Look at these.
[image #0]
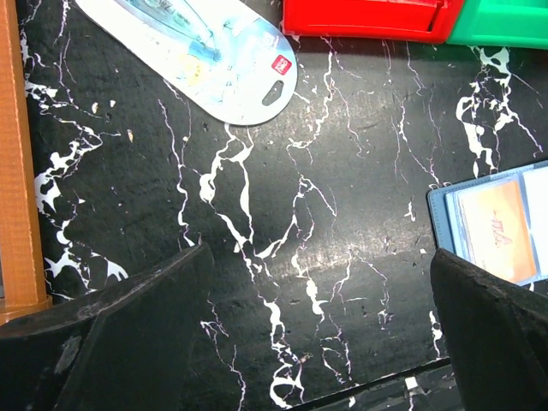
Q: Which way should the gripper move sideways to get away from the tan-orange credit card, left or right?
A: Left.
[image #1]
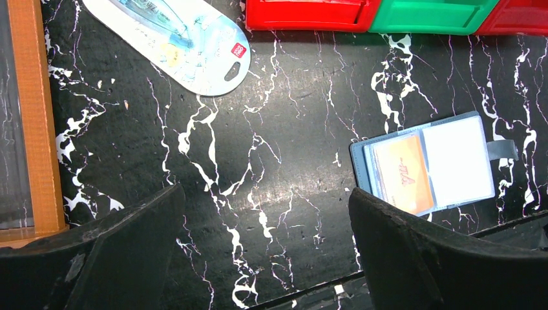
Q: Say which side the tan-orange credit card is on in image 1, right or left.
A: Right.
